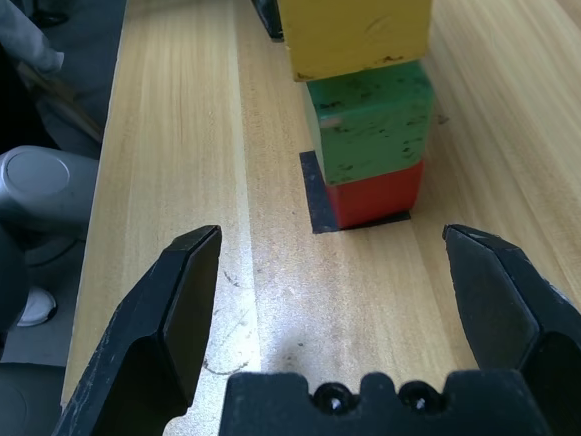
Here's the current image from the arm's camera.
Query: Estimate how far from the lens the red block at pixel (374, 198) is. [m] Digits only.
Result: 0.182
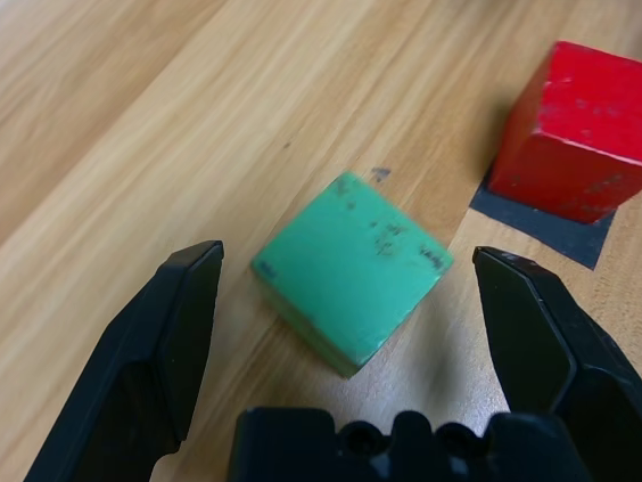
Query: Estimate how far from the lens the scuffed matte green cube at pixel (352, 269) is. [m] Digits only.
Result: 0.119
